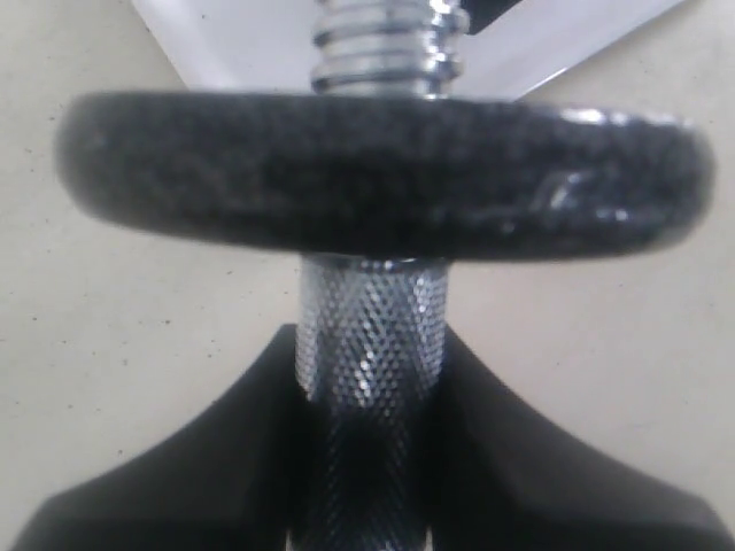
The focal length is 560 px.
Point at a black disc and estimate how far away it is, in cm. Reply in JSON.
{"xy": [371, 177], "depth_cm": 7.1}
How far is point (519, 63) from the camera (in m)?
0.258
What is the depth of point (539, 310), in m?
0.218
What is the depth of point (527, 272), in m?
0.223
